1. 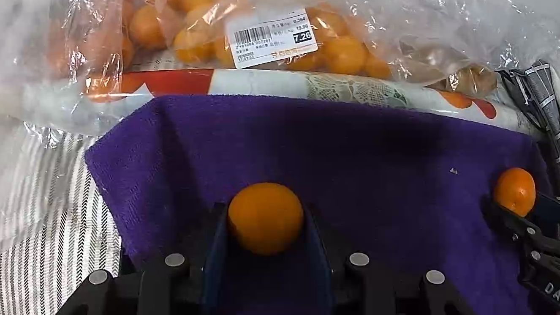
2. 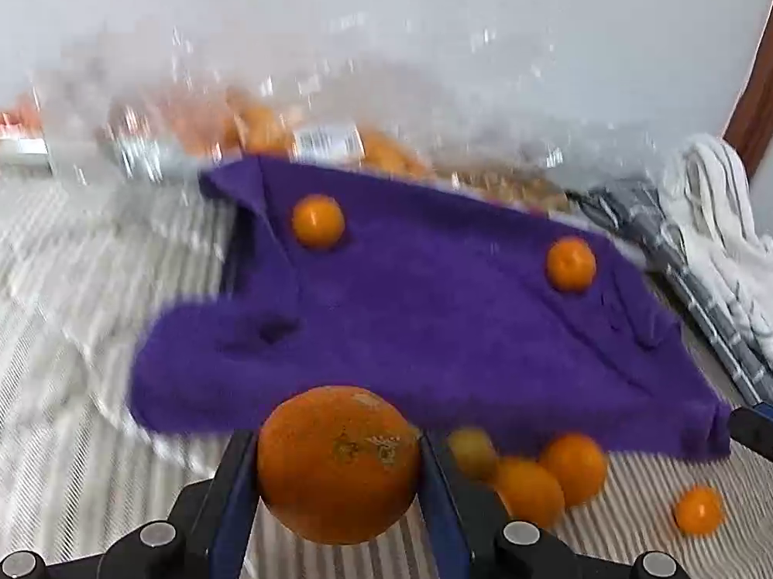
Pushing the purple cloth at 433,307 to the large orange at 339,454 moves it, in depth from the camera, closer
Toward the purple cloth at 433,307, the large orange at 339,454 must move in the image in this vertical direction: up.
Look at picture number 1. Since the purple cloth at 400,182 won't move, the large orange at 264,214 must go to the right in the image to meet it.
